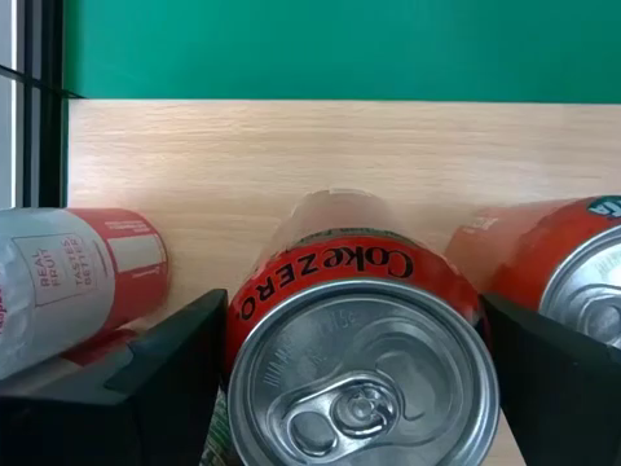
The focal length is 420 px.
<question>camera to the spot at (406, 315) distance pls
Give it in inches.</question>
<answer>3.0 in</answer>
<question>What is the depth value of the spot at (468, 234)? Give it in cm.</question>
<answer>17.3 cm</answer>
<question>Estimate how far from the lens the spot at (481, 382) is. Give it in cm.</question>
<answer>7.6 cm</answer>
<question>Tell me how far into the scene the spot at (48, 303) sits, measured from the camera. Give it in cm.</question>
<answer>15.2 cm</answer>
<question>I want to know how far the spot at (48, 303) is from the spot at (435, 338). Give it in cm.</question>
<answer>14.0 cm</answer>
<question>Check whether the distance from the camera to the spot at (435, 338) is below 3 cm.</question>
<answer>no</answer>
